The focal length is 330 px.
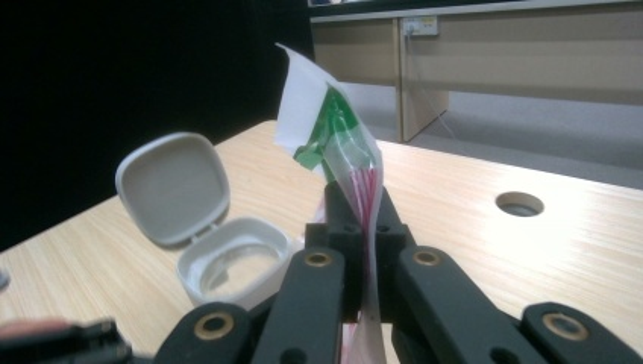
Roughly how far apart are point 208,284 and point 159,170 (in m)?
0.088

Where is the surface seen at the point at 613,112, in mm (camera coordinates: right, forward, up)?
(1650, 1847, 389)

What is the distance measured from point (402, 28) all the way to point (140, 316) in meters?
1.653

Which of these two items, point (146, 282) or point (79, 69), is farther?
point (79, 69)

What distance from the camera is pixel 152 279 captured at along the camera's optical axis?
37.2cm

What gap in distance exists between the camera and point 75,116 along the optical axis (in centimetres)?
71.6

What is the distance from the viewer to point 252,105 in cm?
111.4

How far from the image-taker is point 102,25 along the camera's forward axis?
0.711m

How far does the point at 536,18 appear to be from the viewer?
127.3cm

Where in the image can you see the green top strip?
[326,129]

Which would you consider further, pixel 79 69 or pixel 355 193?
pixel 79 69

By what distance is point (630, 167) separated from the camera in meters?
1.424

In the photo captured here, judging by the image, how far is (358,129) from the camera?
0.102 m

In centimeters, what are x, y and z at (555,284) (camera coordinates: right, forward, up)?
(20.7, 28.8, -9.0)

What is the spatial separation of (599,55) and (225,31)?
1.329 meters

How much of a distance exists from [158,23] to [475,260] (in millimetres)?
863

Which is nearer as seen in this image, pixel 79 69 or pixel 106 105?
pixel 79 69

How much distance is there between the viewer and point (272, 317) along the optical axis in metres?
0.054
